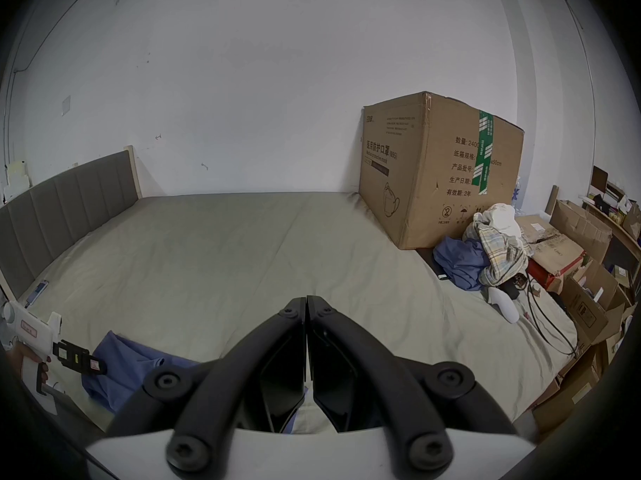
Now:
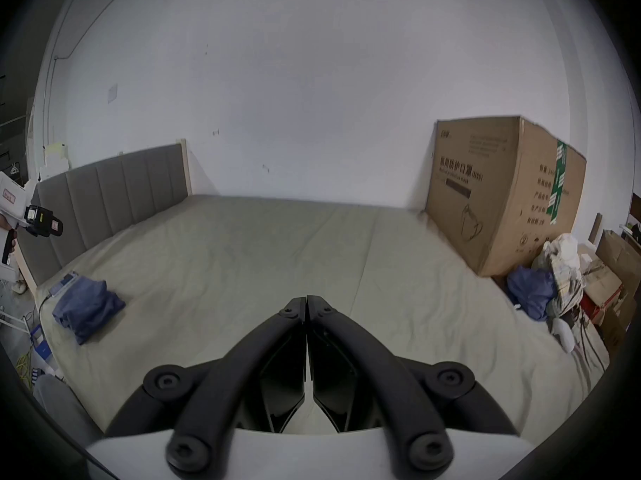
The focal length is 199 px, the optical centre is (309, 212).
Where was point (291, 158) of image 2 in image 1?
[226, 154]
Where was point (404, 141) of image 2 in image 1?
[331, 129]
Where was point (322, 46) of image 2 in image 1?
[251, 46]
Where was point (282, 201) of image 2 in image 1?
[221, 196]
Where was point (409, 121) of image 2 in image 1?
[335, 109]
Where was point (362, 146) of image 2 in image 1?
[291, 137]
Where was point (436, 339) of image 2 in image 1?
[338, 307]
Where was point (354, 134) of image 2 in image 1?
[283, 126]
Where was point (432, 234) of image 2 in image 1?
[359, 213]
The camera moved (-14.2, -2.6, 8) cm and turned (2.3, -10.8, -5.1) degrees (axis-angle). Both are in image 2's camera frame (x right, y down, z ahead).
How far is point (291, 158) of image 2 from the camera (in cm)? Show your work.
In image 1: (226, 154)
Lens distortion: too large to triangulate
Depth ≈ 106.4 cm
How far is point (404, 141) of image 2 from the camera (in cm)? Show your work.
In image 1: (331, 129)
Lens distortion: too large to triangulate
Depth ≈ 92.7 cm
